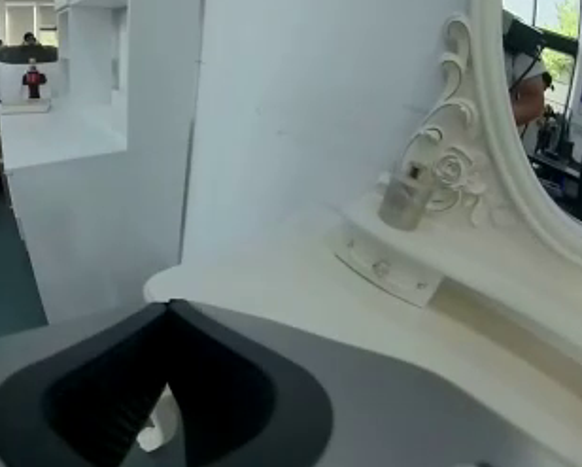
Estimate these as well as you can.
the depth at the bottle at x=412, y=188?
488 mm
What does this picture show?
A dark gripper is in front of a cream dressing table with an ornate mirror, a small clear bottle on its shelf, and white walls and shelving behind.
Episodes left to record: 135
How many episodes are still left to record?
135 episodes
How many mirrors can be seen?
One mirror.
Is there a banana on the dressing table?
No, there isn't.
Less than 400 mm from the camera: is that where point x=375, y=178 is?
no
